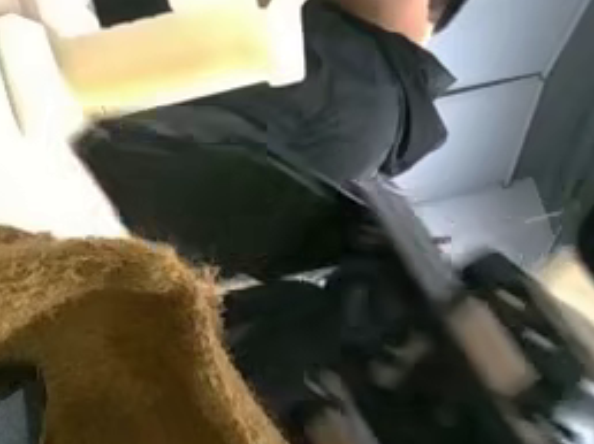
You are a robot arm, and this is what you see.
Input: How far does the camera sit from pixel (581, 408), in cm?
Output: 16 cm
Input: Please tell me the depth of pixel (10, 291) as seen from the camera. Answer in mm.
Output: 83 mm
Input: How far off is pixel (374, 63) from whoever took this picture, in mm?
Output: 956 mm
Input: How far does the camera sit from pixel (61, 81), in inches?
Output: 15 in
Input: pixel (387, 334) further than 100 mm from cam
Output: Yes
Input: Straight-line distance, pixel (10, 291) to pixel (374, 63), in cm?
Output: 89 cm
